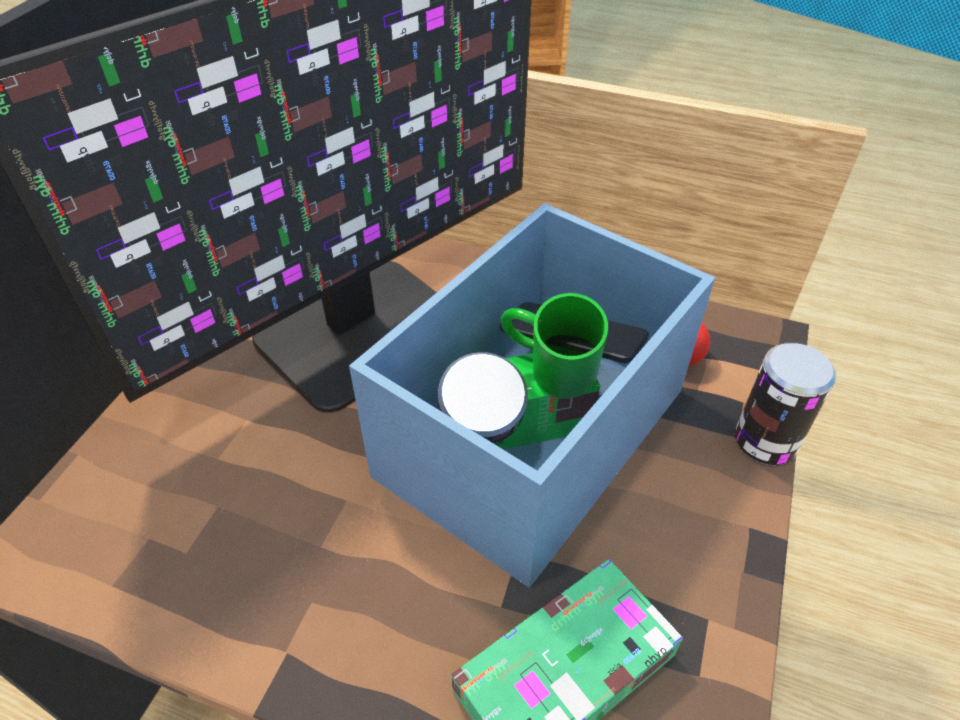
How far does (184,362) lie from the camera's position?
2.443ft

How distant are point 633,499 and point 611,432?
0.386 ft

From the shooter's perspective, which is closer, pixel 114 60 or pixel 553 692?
pixel 114 60

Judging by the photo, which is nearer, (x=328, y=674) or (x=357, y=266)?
(x=328, y=674)

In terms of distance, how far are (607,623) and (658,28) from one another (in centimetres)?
281.2

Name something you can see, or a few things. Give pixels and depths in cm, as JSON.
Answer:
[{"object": "monitor", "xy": [262, 172], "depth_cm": 68.4}, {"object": "mug", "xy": [562, 322], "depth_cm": 72.7}]

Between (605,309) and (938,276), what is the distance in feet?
4.961

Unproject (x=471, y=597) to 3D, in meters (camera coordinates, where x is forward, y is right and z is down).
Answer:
(0.683, -0.008, 0.217)

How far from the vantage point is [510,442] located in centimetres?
78.5

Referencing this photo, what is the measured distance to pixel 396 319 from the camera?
0.916 m

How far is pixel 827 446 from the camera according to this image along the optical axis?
1.558m

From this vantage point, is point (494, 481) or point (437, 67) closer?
point (494, 481)

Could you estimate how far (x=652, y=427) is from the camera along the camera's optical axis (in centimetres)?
81.4

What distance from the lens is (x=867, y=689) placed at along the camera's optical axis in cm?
122.5

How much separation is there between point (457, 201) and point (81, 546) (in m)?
0.541

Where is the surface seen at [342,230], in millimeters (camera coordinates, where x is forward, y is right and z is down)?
(793, -146, -137)

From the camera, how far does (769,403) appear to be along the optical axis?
72.4cm

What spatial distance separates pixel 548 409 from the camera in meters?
0.760
